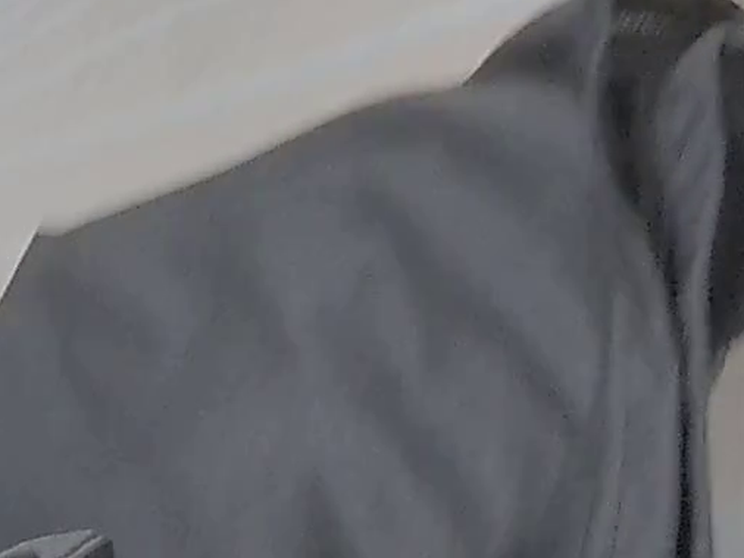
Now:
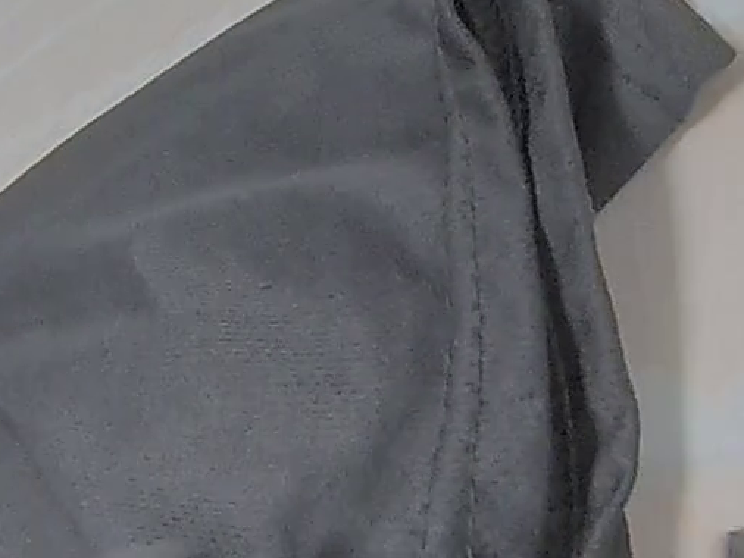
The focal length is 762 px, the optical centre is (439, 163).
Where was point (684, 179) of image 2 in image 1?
out of view
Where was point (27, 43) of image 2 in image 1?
[140, 16]
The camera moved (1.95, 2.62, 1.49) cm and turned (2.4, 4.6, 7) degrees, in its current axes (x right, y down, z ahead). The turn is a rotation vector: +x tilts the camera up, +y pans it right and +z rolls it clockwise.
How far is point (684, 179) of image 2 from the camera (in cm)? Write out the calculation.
Same point in image 1: out of view, so can't triangulate
Depth by eye ≈ 12.4 cm
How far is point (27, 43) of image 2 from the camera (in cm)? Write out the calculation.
Same point in image 1: (140, 16)
Lens distortion: too large to triangulate
Depth by eye ≈ 44.6 cm
